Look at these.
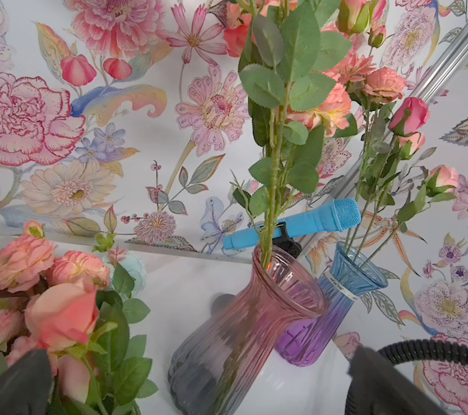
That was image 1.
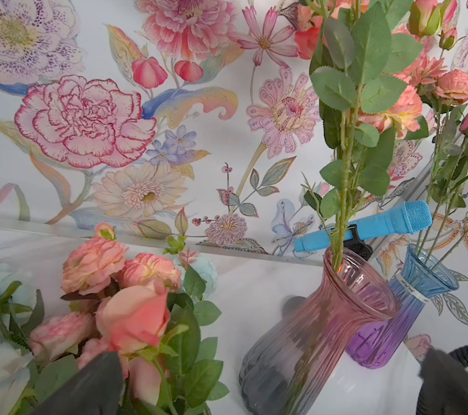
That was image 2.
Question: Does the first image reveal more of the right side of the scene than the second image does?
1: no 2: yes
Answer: 2

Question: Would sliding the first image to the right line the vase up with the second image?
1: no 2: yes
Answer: 2

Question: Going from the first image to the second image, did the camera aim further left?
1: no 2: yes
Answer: 2

